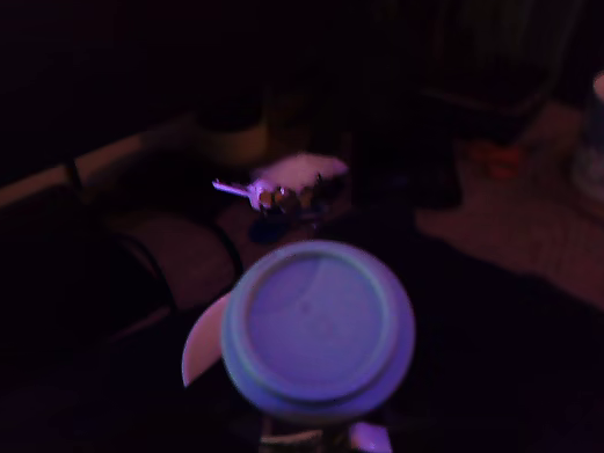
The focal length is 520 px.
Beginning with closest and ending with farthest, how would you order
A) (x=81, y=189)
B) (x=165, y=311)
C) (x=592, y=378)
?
1. (x=592, y=378)
2. (x=165, y=311)
3. (x=81, y=189)

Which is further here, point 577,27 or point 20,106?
point 577,27

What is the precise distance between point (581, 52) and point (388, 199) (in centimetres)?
67.5

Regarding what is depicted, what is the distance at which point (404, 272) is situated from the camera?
35.2 centimetres

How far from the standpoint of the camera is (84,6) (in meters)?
0.262

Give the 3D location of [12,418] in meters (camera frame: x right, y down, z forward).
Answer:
(-0.145, 0.096, 0.262)

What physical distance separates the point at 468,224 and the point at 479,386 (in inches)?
6.10

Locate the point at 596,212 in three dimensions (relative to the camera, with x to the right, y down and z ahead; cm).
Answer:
(23.2, -1.1, 41.6)

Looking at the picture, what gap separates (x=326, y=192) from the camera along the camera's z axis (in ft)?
1.429

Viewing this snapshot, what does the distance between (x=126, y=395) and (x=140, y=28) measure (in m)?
0.199

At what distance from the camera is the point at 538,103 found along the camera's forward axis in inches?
19.66

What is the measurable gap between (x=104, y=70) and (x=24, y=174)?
7.2 centimetres

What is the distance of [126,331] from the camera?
33.4 centimetres

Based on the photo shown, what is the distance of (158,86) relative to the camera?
1.028 ft

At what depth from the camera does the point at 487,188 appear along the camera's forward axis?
1.467 ft

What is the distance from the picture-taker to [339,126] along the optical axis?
0.495 meters

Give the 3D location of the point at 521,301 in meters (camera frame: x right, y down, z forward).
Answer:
(0.138, 0.048, 0.331)

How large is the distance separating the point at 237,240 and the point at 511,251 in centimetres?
20.5

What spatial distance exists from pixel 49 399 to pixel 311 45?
0.940ft

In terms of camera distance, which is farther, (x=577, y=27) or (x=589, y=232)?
(x=577, y=27)

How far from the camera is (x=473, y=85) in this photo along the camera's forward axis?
50.1 cm

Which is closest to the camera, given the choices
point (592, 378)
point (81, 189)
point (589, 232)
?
point (592, 378)
